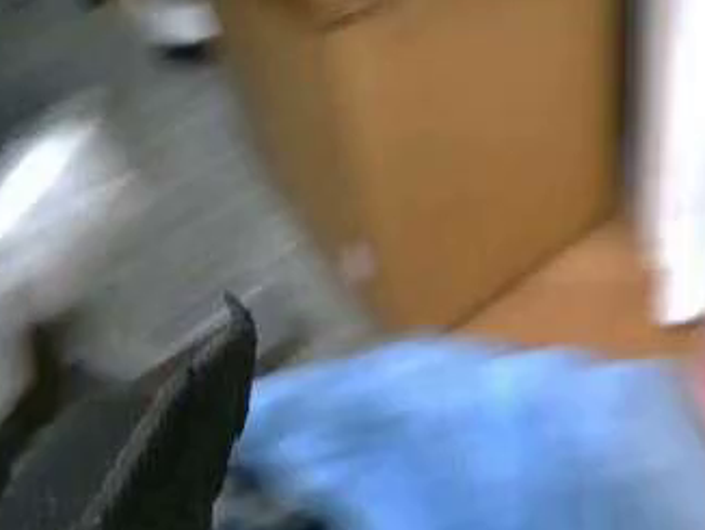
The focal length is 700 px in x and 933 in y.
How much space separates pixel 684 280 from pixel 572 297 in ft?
0.46

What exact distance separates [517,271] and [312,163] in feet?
0.94

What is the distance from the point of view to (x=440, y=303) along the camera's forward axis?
2.714ft

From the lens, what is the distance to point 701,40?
619mm

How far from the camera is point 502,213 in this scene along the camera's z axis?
0.83 metres

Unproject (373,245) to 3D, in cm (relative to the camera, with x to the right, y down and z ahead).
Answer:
(2.3, -1.5, 75.3)

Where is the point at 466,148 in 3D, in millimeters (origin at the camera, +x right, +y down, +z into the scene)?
(126, -96, 770)

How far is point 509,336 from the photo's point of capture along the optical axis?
2.656 feet

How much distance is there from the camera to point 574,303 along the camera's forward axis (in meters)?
0.81

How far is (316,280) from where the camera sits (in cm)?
93.2

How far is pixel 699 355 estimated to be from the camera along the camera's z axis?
2.299 feet

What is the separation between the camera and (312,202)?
815 millimetres

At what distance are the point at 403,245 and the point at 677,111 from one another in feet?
1.00

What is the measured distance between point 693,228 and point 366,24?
36.6 cm

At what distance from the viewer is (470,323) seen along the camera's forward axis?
0.84 m

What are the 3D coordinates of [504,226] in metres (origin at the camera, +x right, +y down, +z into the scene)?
(0.185, -0.036, 0.836)
